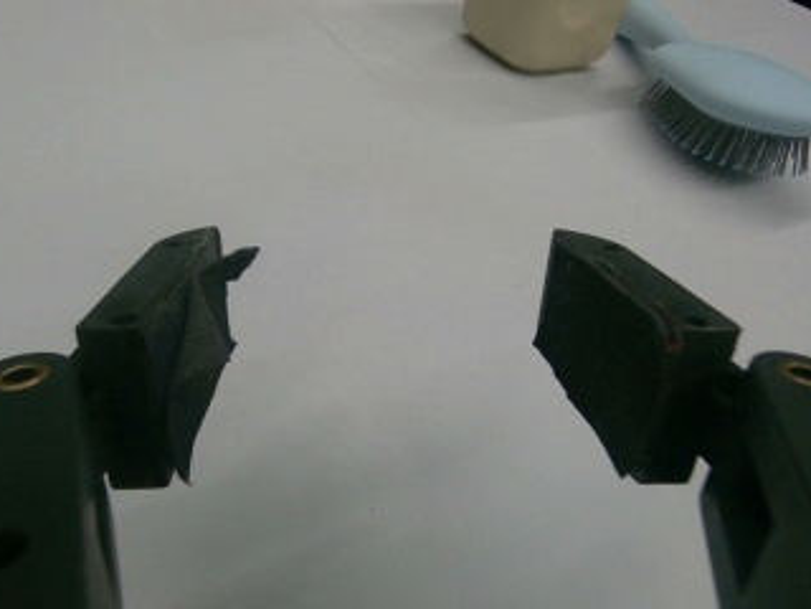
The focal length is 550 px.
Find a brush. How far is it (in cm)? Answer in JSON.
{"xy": [731, 105], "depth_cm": 25.7}
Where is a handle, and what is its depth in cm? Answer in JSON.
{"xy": [650, 26], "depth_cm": 36.0}
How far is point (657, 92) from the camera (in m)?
0.32
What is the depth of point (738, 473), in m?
0.07
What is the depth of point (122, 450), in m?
0.08
